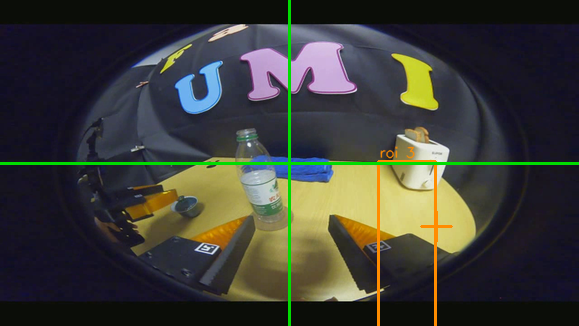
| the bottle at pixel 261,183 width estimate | 6 cm |
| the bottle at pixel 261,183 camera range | 25 cm |
